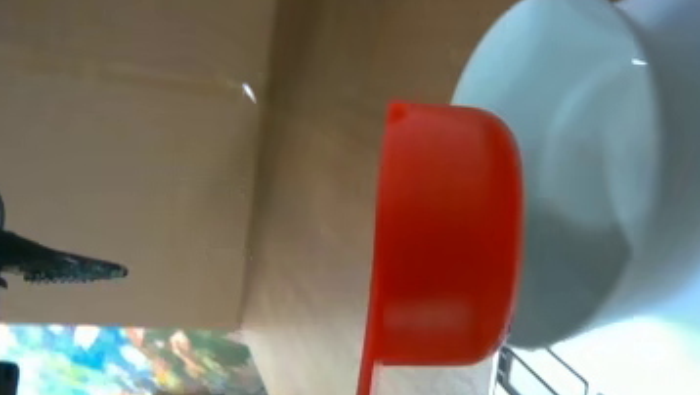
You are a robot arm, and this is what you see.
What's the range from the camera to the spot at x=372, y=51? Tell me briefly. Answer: I'd estimate 59.2 centimeters.
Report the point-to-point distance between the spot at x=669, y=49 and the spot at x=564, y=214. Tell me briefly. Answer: ~8.1 centimeters
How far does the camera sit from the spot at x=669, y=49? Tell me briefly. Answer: It's roughly 19.2 centimeters from the lens.
